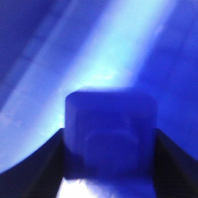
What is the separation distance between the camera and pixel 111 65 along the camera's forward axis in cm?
20.2

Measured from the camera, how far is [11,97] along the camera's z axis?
0.213 m

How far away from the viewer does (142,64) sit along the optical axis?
19.6cm

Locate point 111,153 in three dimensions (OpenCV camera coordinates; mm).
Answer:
(6, 26, 98)

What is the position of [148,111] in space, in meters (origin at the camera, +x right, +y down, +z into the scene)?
(0.025, 0.006, 0.100)

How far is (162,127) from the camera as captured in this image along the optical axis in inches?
6.91

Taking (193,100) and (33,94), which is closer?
(193,100)

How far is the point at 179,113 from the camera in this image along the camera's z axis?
17.6cm

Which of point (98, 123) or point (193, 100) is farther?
point (193, 100)

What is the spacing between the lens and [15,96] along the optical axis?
0.213 metres

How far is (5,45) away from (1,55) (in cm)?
1.1

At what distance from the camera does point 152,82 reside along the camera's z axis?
0.621ft

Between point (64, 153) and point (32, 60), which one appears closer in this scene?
point (64, 153)

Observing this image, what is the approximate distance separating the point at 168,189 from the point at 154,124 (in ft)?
0.097

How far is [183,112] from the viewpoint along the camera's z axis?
176 mm

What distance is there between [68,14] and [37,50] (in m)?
0.053

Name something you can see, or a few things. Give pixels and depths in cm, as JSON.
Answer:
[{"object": "small blue block", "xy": [110, 124], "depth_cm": 9.7}]

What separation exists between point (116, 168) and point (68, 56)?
144 mm
